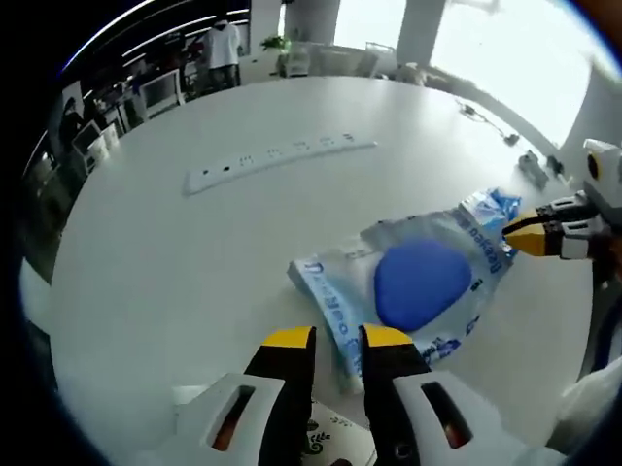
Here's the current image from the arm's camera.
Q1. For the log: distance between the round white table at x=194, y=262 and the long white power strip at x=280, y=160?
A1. 17.1 centimetres

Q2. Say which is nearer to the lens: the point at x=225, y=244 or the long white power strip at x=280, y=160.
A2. the point at x=225, y=244

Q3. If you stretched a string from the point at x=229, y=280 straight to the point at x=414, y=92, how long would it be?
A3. 93.9 centimetres

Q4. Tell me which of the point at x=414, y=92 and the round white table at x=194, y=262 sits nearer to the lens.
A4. the round white table at x=194, y=262

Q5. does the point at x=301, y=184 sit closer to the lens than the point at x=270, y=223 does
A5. no

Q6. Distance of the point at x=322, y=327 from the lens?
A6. 14.6 centimetres

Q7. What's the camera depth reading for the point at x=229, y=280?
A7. 16.0 centimetres

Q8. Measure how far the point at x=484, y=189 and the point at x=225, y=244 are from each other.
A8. 39.0 centimetres

